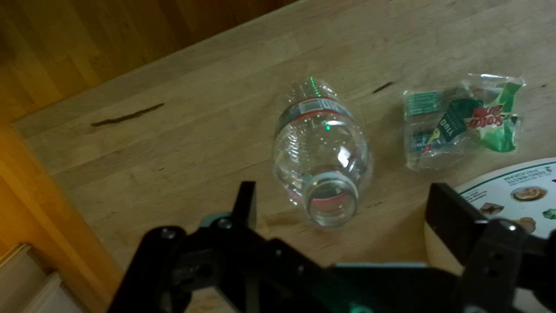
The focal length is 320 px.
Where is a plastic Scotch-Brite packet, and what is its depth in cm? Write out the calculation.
Location: (462, 118)
Opposite edges: (405, 133), (515, 107)
Size in the image = sqrt((515 - 405)**2 + (133 - 107)**2) = 113 px
Actual size ~ 11.5 cm
Distance = focal length * actual size / size in the image = 320 * 11.5 / 113 = 32.6 cm
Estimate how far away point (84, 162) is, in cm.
35.2
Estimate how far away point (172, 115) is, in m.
0.332
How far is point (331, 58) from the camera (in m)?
0.312
